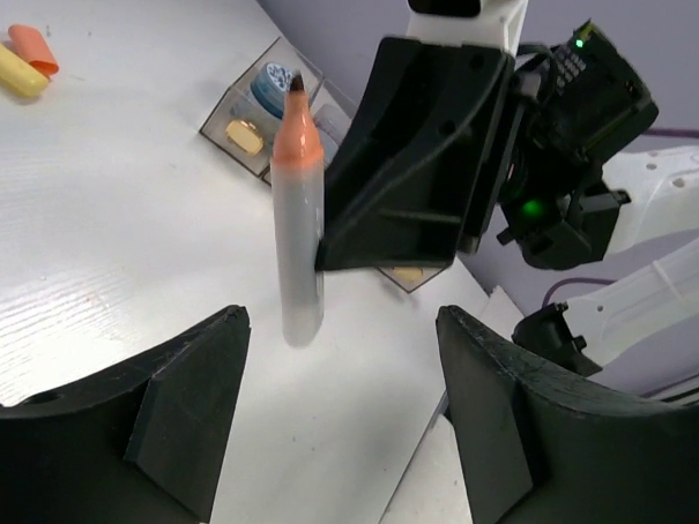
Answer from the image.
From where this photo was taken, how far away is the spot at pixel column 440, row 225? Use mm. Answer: 211 millimetres
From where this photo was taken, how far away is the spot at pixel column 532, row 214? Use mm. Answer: 301 millimetres
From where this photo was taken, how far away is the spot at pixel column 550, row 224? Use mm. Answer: 292 millimetres
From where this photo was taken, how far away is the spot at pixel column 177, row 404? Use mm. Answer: 98 millimetres
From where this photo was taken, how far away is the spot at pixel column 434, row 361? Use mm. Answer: 536 millimetres
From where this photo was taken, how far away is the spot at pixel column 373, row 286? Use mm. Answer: 536 millimetres
